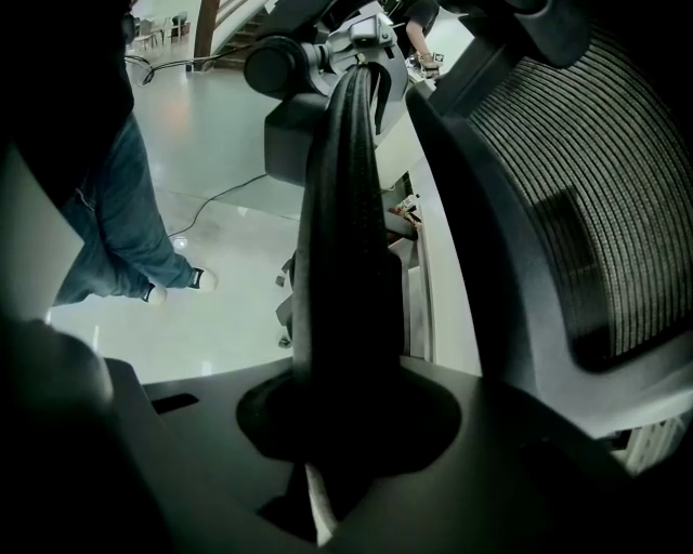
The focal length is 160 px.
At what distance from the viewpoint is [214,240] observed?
2.750 ft

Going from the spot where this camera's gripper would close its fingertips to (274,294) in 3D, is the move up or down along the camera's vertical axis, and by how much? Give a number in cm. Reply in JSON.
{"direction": "down", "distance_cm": 7.4}

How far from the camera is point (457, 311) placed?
0.602 meters

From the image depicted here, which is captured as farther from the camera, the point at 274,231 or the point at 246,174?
the point at 274,231

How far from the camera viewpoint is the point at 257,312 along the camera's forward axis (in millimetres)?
875

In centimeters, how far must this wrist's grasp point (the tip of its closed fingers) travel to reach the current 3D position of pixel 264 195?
106.2

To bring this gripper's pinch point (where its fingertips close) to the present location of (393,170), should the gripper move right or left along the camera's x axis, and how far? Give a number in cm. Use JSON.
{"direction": "right", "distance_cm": 34.7}

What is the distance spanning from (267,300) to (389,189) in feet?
4.233

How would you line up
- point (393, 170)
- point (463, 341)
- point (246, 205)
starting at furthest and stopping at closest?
1. point (393, 170)
2. point (246, 205)
3. point (463, 341)

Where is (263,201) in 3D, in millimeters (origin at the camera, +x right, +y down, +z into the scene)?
(-534, -453, 907)

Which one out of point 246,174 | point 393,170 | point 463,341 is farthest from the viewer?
point 393,170

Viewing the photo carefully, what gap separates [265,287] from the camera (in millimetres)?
933

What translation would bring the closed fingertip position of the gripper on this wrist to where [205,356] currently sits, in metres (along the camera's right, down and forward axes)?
(-0.790, 0.404, 0.569)

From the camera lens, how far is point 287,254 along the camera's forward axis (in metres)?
1.039

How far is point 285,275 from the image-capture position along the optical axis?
996 mm

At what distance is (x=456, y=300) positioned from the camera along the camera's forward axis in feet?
2.013

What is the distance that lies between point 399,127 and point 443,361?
1.331m

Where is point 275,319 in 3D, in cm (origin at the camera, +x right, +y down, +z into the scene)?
(-44.2, 27.4, 91.5)

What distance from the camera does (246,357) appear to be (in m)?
0.784

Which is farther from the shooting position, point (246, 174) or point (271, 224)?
point (271, 224)

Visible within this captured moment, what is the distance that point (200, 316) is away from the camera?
71.8cm

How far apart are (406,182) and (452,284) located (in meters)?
1.261

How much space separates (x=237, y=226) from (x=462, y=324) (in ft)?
4.435

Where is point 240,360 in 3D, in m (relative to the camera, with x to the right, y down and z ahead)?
(-0.613, 0.492, 0.765)

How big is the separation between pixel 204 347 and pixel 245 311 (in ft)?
1.059

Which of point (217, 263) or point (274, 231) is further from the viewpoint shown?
point (274, 231)

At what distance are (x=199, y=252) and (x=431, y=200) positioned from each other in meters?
1.625
